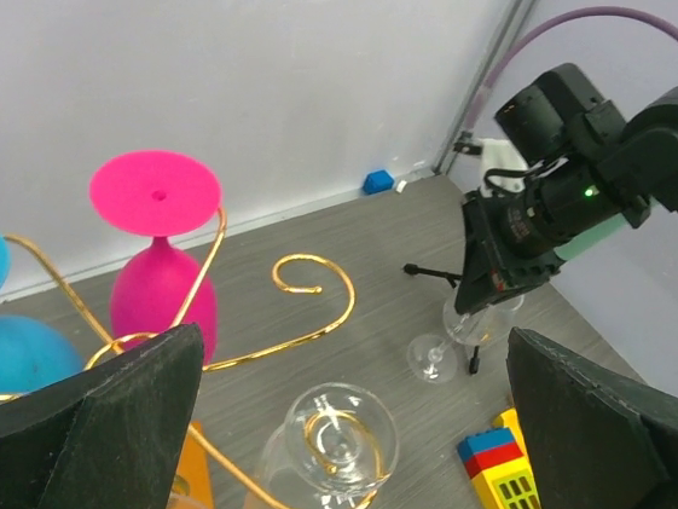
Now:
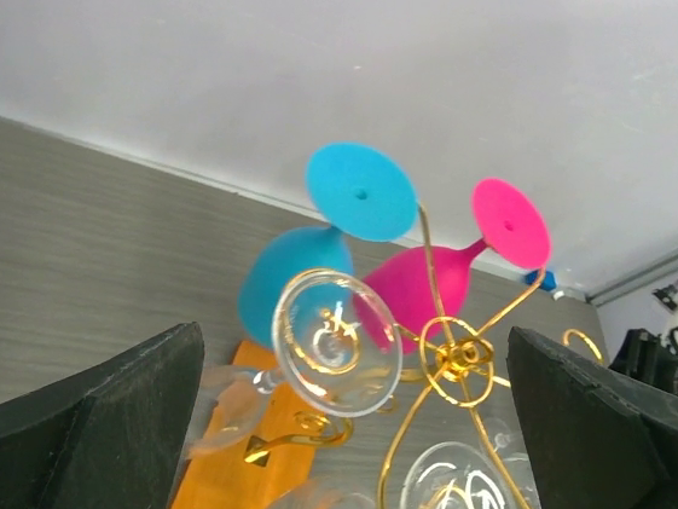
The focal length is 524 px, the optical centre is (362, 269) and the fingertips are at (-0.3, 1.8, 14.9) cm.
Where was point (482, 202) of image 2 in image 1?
[107, 189]
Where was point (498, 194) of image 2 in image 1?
[129, 168]
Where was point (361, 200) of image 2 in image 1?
out of view
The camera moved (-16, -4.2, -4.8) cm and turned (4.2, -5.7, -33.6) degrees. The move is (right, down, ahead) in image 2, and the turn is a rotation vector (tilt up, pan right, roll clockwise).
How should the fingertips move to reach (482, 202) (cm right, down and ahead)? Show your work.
Same point in image 1: (107, 189)
Lens distortion: small
With the camera's turn undone = (107, 189) rotated by (-4.2, 5.7, 33.6) degrees = (240, 122)
Disparity in x = 240 - 482 = -242 px
Pixels from centre = 240 - 362 = -122 px
Depth = (focal length * move right - pixels from centre * move ahead) / disparity = (524 * (-16) - (-122) * (-4.8)) / (-242) = (-8384 - 585.6) / (-242) = -8969.6 / (-242) = 37.1 cm
Right of the camera = (x - centre x) * depth / focal length = (482 - 362) * 37.1 / 524 = 8.5 cm
Down from the camera = (y - centre y) * depth / focal length = (202 - 269) * 37.1 / 524 = -4.7 cm
Offset = (right, down, depth) - fingertips = (8.5, -4.7, 37.1) - (-0.3, 1.8, 14.9) = (8.8, -6.5, 22.2) cm
Would closing now pinch that exact spot? no
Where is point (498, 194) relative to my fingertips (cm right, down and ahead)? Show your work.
Same point in image 1: (129, 168)
Lens distortion: small
With the camera's turn undone = (129, 168) rotated by (-4.2, 5.7, 33.6) degrees = (268, 116)
Disparity in x = 268 - 498 = -230 px
Pixels from centre = 268 - 362 = -94 px
Depth = (focal length * move right - pixels from centre * move ahead) / disparity = (524 * (-16) - (-94) * (-4.8)) / (-230) = (-8384 - 451.2) / (-230) = -8835.2 / (-230) = 38.4 cm
Right of the camera = (x - centre x) * depth / focal length = (498 - 362) * 38.4 / 524 = 10.0 cm
Down from the camera = (y - centre y) * depth / focal length = (194 - 269) * 38.4 / 524 = -5.5 cm
Offset = (right, down, depth) - fingertips = (10.0, -5.5, 38.4) - (-0.3, 1.8, 14.9) = (10.3, -7.3, 23.5) cm
Would closing now pinch that exact spot? no
